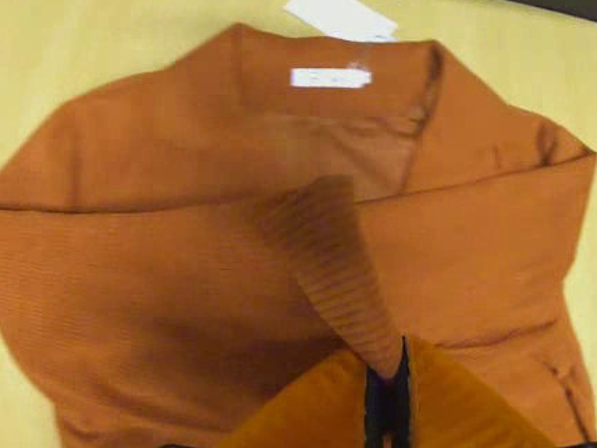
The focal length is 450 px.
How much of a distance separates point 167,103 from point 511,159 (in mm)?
259

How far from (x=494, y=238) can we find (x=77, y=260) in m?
0.281

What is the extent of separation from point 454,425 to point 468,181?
24.0 centimetres

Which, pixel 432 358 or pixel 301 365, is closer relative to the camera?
pixel 432 358

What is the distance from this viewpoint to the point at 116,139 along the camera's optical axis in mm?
291

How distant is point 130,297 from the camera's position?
27.0 centimetres

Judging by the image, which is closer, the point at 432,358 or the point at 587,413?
the point at 432,358

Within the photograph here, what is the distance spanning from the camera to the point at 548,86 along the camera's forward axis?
0.323 metres

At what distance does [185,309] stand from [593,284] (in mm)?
303

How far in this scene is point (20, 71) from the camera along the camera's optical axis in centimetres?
30.9

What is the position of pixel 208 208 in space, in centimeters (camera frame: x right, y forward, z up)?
(-5.8, 28.0, 1.0)

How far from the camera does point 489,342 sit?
0.278m

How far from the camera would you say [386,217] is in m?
0.282

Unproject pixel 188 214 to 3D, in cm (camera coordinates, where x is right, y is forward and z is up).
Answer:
(-7.0, 27.9, 0.5)

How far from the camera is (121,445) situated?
0.252 metres

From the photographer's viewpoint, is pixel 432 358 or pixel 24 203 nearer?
pixel 432 358

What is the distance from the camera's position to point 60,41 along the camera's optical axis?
1.031ft

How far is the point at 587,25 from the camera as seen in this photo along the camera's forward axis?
1.087ft

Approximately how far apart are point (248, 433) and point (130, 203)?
22.3 cm

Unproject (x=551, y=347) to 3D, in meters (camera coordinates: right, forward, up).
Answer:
(0.178, 0.279, -0.111)

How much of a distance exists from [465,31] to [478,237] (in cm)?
20.5
